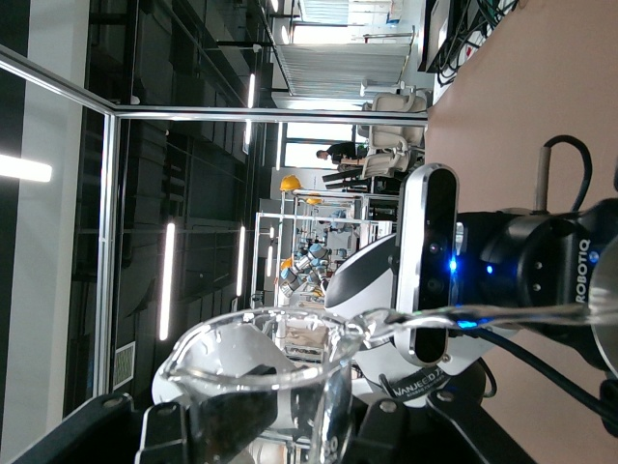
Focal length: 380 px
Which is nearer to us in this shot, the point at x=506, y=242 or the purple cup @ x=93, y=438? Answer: I don't see any purple cup in this image.
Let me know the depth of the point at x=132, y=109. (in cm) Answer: 133.6 centimeters, roughly.
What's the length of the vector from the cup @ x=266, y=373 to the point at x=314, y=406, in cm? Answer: That's roughly 2.1 centimeters.
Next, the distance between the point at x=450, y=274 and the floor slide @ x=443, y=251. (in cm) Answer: I can't find the floor slide in this picture.
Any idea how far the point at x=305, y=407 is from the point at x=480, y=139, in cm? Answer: Approximately 78.3 centimeters.
